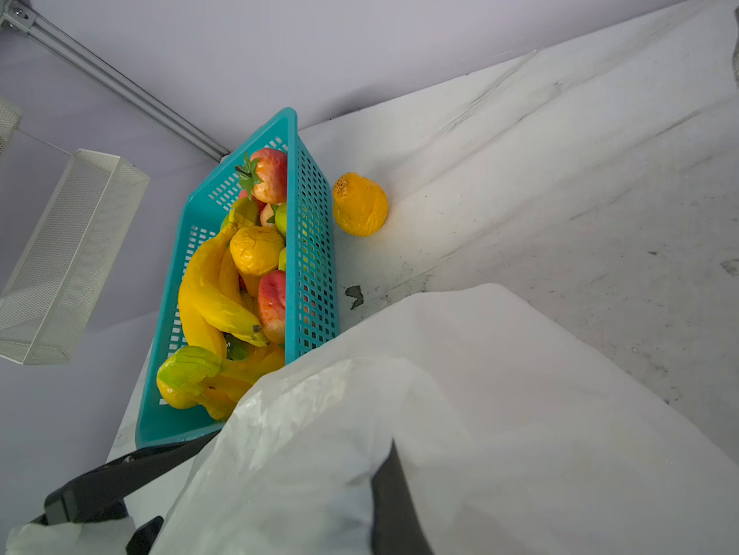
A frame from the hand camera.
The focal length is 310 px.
Work out how far the point at (541,29) is from the point at (118,139). Answer in millimeters.
Answer: 759 millimeters
I need to know: is the point at (541,29) nearer the camera than the point at (734,179) is? True or false?
Answer: false
Looking at this photo, would you say the point at (118,139) is nearer to the camera than the point at (556,314)? True or false?
Answer: false
Between the point at (683,64) and the point at (556,314), what's the distance? Answer in millimeters.
Answer: 212 millimeters
